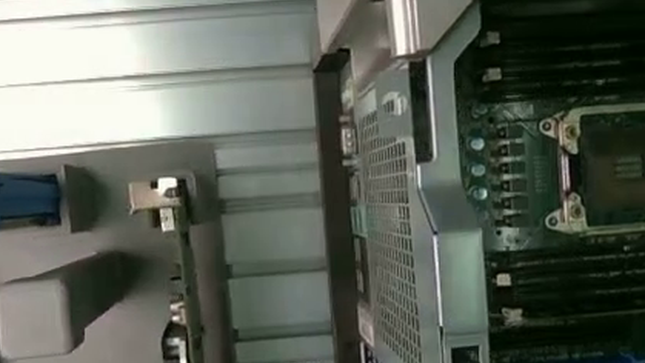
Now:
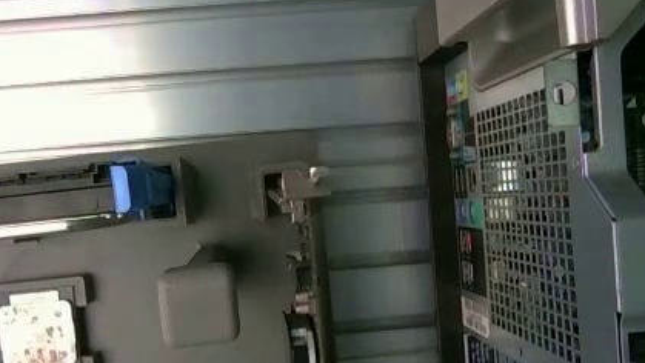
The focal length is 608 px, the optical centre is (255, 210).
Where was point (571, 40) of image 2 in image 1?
[399, 51]
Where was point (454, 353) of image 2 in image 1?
[352, 361]
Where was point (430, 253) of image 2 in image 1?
[326, 260]
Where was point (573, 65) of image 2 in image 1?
[406, 75]
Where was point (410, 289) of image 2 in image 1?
[309, 297]
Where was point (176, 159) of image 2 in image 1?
[60, 167]
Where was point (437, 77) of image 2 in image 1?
[334, 84]
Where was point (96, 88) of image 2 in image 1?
out of view
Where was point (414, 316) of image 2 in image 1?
[314, 323]
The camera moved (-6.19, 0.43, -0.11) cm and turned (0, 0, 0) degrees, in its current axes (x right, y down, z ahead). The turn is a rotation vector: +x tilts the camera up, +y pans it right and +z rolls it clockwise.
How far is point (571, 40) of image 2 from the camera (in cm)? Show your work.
Match in image 1: (399, 51)
Lens distortion: small
Corrected for the turn = (399, 51) rotated by (0, 0, 0) degrees = (399, 51)
Disparity in x = 399 - 571 = -172 px
Pixels from centre = 399 - 255 = 144 px
Depth = (focal length · move right - pixels from centre · move ahead) / disparity = (608 · (-6.19) - 144 · (-0.11)) / (-172) = (-3763.52 - (-15.84)) / (-172) = -3747.68 / (-172) = 21.8 cm
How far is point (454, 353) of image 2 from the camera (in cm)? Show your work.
Match in image 1: (352, 361)
Lens distortion: small
Corrected for the turn = (352, 361) rotated by (0, 0, 0) degrees = (352, 361)
Disparity in x = 352 - 454 = -102 px
Pixels from centre = 352 - 255 = 97 px
Depth = (focal length · move right - pixels from centre · move ahead) / disparity = (608 · (-6.19) - 97 · (-0.11)) / (-102) = (-3763.52 - (-10.67)) / (-102) = -3752.85 / (-102) = 36.8 cm
